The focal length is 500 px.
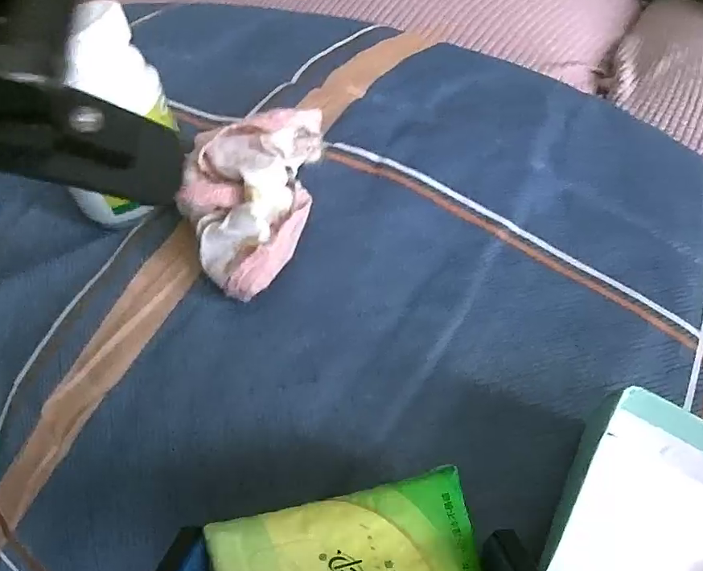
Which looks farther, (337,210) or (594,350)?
(337,210)

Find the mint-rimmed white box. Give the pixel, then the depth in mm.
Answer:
[592,449], 118 mm

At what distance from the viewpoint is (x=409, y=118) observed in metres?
0.236

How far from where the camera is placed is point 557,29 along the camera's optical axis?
14.54 inches

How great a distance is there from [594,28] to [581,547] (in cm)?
47.5

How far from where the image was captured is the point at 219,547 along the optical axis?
0.309ft

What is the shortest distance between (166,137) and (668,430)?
0.155 meters

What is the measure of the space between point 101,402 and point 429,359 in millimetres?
117

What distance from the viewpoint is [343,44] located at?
0.291 metres

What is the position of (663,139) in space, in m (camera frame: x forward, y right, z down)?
(0.246, 0.183, -0.099)

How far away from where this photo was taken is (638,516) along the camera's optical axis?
0.125 m

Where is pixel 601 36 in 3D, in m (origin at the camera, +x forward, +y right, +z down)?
(0.400, 0.238, -0.261)

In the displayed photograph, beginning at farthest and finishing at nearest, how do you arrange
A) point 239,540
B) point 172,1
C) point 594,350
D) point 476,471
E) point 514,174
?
point 172,1, point 514,174, point 594,350, point 476,471, point 239,540

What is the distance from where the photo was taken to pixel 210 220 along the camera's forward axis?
175mm

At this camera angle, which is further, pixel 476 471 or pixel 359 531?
pixel 476 471

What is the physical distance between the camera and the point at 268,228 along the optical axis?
0.167 metres

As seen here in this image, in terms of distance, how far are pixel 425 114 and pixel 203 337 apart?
15.3cm

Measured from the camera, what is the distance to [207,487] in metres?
0.140
